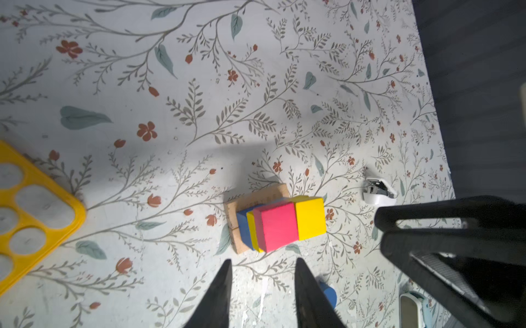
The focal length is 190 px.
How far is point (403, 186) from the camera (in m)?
0.36
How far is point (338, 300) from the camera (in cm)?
26.0
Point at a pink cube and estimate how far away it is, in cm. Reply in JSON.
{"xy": [276, 227], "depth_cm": 14.0}
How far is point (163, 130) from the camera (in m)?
0.18
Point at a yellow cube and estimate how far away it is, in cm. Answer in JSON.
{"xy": [310, 219], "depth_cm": 15.6}
